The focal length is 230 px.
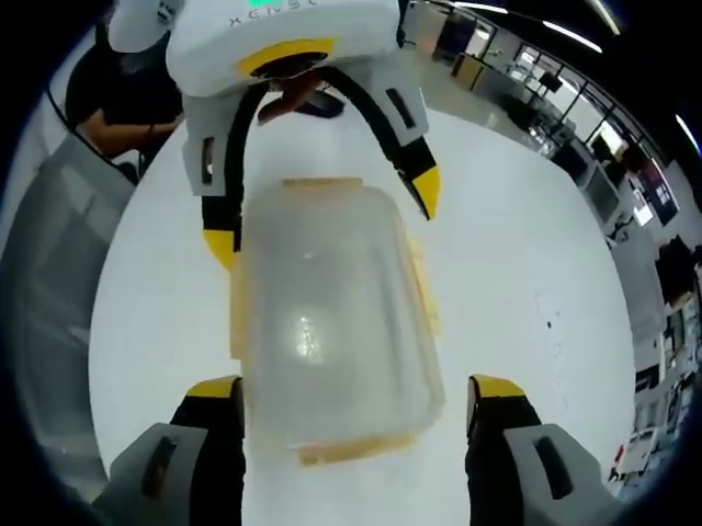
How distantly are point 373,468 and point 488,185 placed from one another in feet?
1.371

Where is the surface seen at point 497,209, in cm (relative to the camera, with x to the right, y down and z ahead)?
(22.2, -9.3, 30.3)

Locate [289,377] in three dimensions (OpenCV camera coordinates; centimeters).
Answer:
(-5.0, 8.2, 15.8)

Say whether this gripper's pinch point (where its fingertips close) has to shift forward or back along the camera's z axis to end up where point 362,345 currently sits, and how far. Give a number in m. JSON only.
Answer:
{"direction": "forward", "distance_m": 0.053}

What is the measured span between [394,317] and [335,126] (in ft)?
1.002

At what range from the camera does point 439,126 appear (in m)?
0.394

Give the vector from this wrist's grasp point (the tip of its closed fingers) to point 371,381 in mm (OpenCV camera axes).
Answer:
(2, 34, 41)

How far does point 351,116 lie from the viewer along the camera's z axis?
0.346 metres

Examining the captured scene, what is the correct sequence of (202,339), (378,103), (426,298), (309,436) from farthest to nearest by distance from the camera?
(426,298) → (202,339) → (309,436) → (378,103)

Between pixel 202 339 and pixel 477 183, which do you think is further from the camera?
pixel 477 183

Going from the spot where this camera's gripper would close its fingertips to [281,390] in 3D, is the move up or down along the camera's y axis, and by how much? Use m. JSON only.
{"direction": "down", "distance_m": 0.036}

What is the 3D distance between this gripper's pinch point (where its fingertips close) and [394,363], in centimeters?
6.1

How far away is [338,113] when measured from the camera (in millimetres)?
336

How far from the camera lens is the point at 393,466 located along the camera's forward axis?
0.143 metres

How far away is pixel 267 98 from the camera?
35.0 cm

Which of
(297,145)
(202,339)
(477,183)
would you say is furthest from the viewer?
(477,183)

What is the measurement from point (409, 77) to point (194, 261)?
0.233 metres

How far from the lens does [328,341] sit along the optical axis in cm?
17.7

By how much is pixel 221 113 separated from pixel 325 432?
21.7 centimetres

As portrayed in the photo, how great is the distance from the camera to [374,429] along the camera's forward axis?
0.153 m

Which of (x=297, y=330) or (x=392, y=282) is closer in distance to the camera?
(x=297, y=330)

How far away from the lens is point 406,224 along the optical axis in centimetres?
25.2

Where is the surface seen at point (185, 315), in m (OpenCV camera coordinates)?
(-0.153, 0.042, 0.168)

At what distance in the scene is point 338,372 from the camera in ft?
0.550

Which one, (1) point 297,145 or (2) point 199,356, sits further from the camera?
(1) point 297,145

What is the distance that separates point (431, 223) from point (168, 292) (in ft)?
0.973

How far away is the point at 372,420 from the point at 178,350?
177 mm
